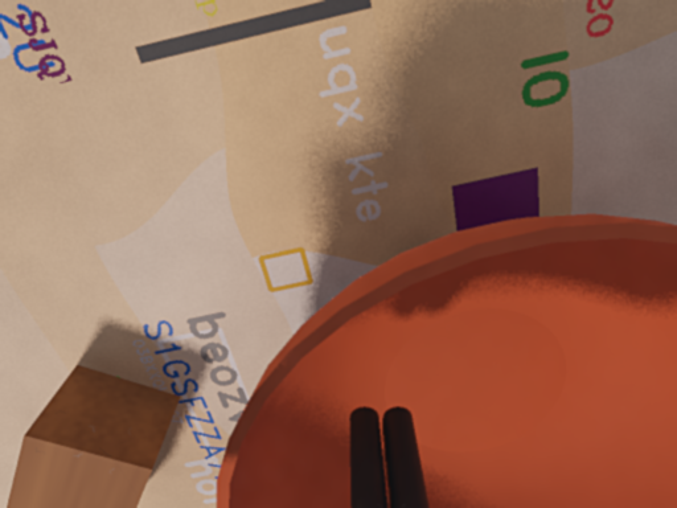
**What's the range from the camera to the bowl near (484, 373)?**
6.1 inches

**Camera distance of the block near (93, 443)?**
5.2 inches

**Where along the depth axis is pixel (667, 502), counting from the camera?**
5.9 inches

